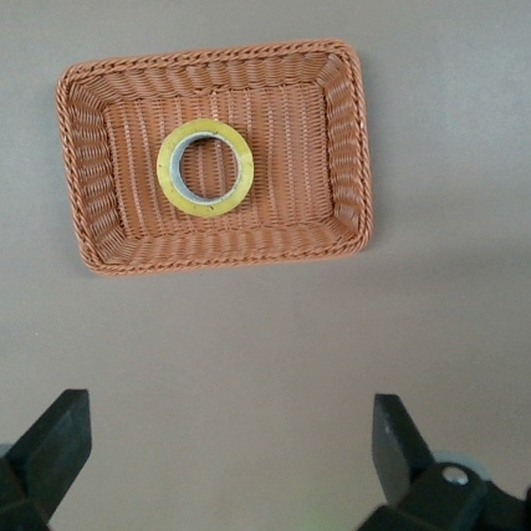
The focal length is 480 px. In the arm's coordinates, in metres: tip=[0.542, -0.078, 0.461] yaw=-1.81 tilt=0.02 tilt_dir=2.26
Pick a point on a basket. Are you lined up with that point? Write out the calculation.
Basket: pixel (215, 259)
Going straight down, the gripper lands at: (258, 255)
Offset right in the picture ≈ -0.050 m
Offset up in the picture ≈ -0.005 m
Picture right, in the arm's axes = (cos(yaw), sin(yaw)) = (cos(-1.81), sin(-1.81)) = (-0.237, -0.972)
Picture up, in the arm's axes = (-sin(yaw), cos(yaw)) = (0.972, -0.237)
Move = offset right * picture right + offset up * picture up = -0.050 * (-0.237, -0.972) + (-0.005) * (0.972, -0.237) = (0.007, 0.050) m
New position = tip + move = (0.542, -0.078) + (0.007, 0.050) = (0.549, -0.028) m
Length of the move = sqrt(0.007^2 + 0.050^2) = 0.050 m
Lined up (within 0.02 m)? 0.050 >= 0.02, so no
